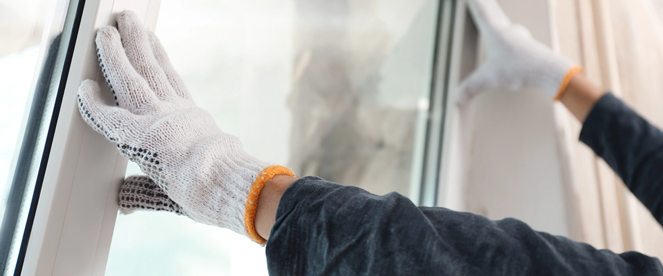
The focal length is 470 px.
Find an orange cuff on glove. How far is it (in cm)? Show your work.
Position in the image: (254, 198)
Edges: (247, 233), (272, 165)
Size in pixels = sqrt((272 - 247)**2 + (233 - 165)**2) = 72 px
Actual size ~ 6.0 cm
Depth = focal length * actual size / size in pixels = 470 * 6.0 / 72 = 39.2 cm
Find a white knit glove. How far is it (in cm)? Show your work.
Position in the image: (172, 130)
Edges: (96, 39), (263, 242)
Size in pixels = sqrt((263 - 96)**2 + (242 - 39)**2) = 263 px
Actual size ~ 22.4 cm
Depth = focal length * actual size / size in pixels = 470 * 22.4 / 263 = 40.0 cm
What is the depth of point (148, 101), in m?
0.415
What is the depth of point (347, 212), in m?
0.360
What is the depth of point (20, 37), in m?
0.379
